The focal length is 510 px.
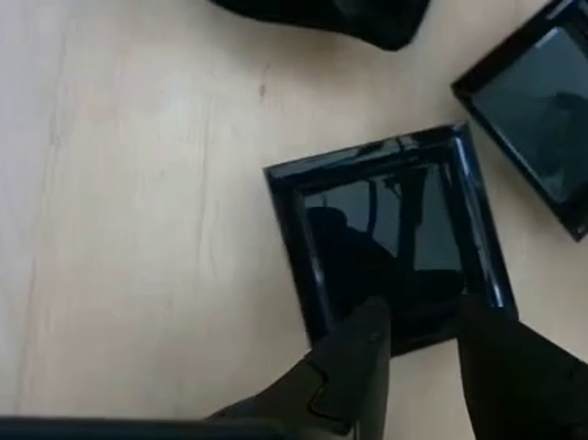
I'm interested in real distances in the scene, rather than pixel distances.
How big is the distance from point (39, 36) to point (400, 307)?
0.450 feet

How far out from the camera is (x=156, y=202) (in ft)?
0.536

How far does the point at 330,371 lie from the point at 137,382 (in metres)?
0.109

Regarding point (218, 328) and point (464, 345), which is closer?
point (464, 345)

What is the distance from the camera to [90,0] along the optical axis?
0.543ft

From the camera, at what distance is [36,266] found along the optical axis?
0.162 m

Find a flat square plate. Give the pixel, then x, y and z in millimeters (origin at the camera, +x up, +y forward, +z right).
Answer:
(392,234), at (-4, 154, 31)

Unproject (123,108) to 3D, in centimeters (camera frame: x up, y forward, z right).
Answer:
(3.4, 16.4, -5.2)

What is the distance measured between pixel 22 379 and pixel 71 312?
2.4 cm

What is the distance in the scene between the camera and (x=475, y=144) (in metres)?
0.162

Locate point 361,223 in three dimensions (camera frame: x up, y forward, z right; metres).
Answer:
(-0.001, 0.155, 0.021)

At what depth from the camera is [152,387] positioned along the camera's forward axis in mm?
160

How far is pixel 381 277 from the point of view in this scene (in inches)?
6.04

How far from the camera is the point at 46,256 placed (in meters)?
0.162

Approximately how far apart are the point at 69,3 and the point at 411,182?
0.118 m

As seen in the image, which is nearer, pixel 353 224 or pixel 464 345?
pixel 464 345

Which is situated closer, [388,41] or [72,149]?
[388,41]

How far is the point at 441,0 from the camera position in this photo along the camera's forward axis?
0.167 metres
